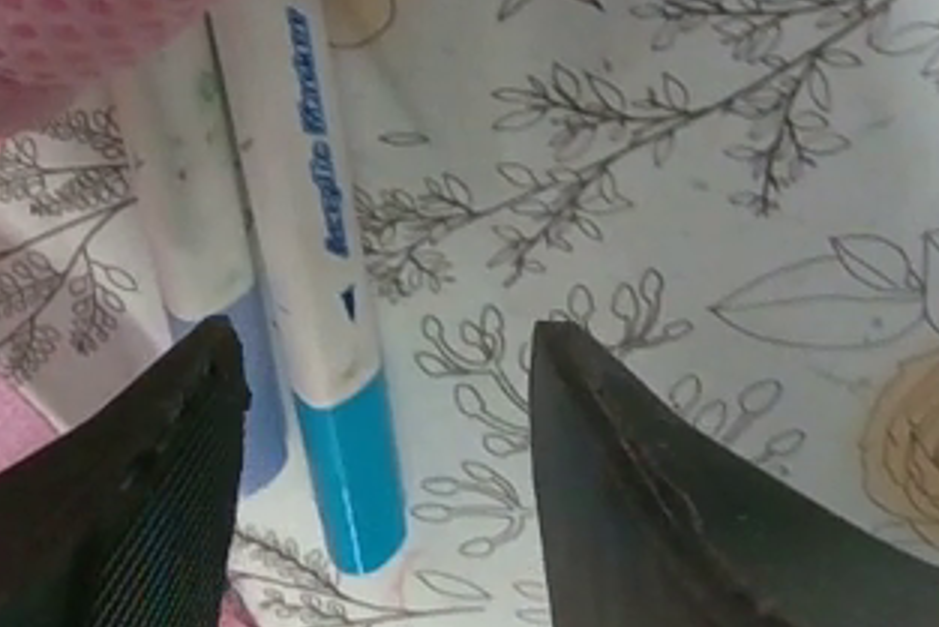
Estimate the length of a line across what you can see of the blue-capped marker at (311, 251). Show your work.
Physical size ≈ 1.4 cm
Endpoints: (255, 262), (358, 242)
Size in pixels = √((358 − 255)² + (262 − 242)²) = 105 px
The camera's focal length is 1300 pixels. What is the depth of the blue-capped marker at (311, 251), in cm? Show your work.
Distance from the camera = focal length × physical size ÷ size in pixels = 1300 × 1.4 ÷ 105 = 17.3 cm
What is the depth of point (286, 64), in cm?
15.4
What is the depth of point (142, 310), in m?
0.178
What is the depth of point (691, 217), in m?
0.161
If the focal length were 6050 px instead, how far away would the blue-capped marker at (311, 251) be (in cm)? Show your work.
Distance from the camera = focal length × physical size ÷ size in pixels = 6050 × 1.4 ÷ 105 = 80.7 cm
